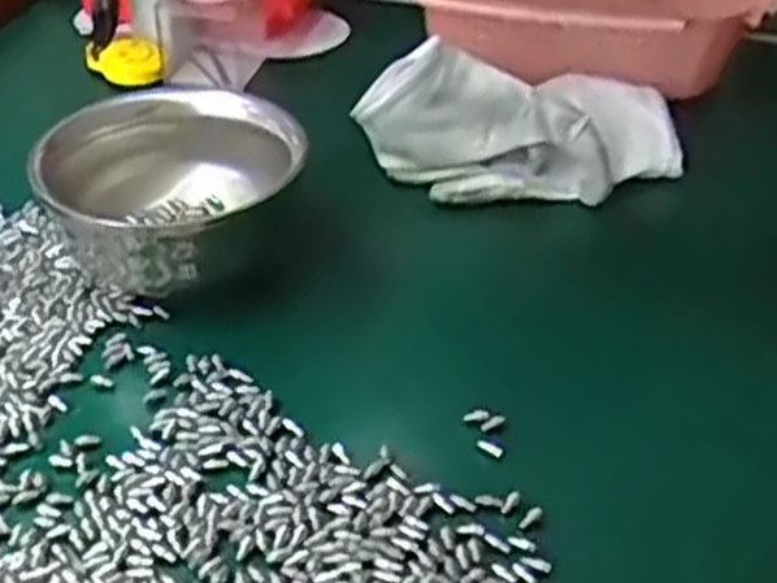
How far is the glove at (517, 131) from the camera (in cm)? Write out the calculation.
Opposite edges: (359, 98), (681, 176)
Real size ≈ 18.0 cm
Apparent size = √((681 − 359)² + (176 − 98)²) = 331 px
Focal length ≈ 1020 px
Depth = focal length × real size ÷ apparent size = 1020 × 18.0 ÷ 331 = 55.5 cm
